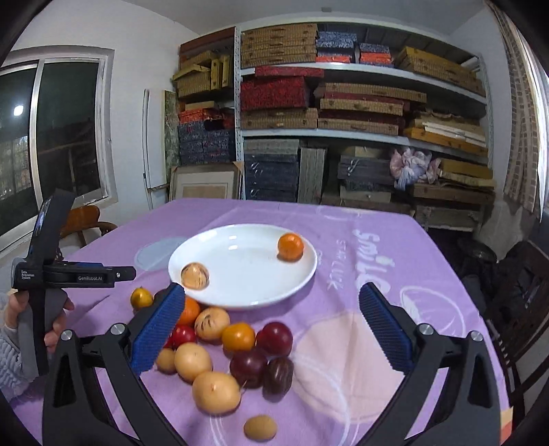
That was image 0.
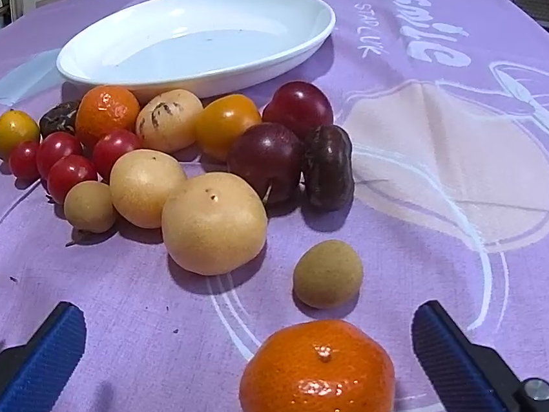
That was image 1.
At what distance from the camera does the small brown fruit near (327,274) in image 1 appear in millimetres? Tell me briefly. Estimated at 149 millimeters.
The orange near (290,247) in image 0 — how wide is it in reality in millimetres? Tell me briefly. The orange near (290,247) in image 0: about 48 millimeters.
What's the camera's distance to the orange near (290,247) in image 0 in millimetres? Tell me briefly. Around 373 millimeters.
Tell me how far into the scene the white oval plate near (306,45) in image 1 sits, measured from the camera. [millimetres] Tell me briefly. 268 millimeters or so.
